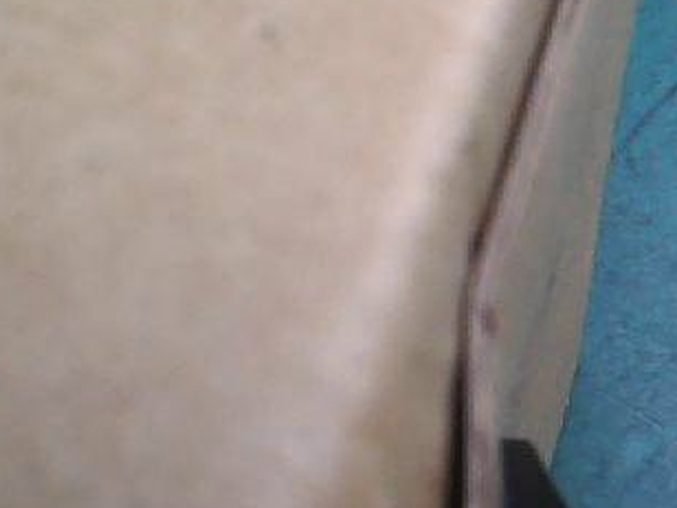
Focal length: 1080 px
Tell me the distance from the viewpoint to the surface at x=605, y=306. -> Looks like 25.0 cm.
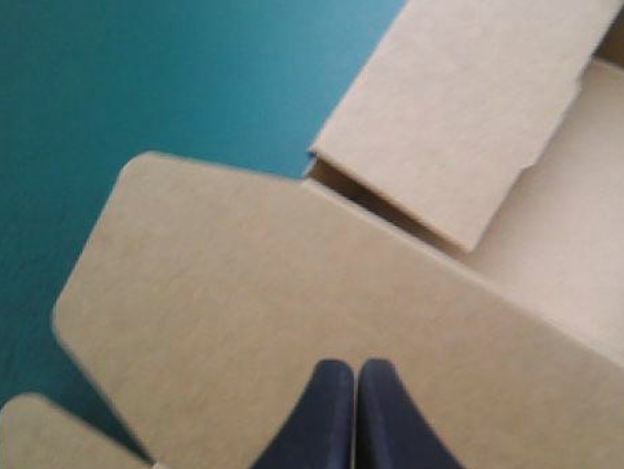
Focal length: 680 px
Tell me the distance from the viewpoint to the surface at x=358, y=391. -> Looks like 10.8 cm.
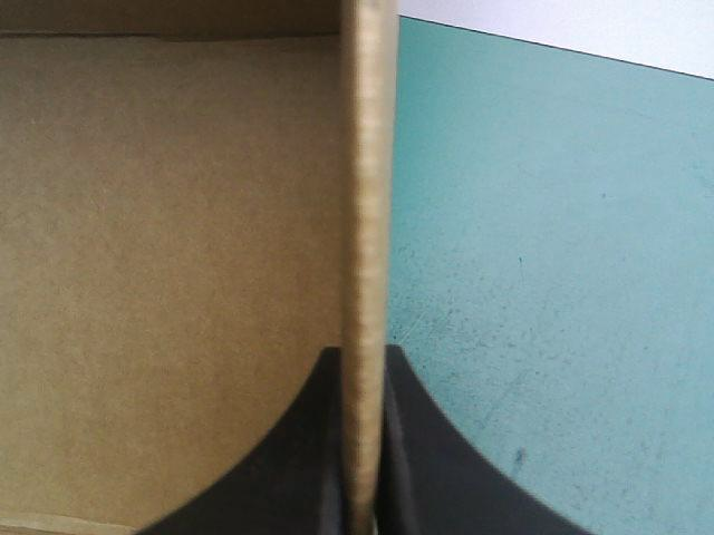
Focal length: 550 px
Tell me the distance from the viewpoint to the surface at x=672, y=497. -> Looks like 36.3 cm.
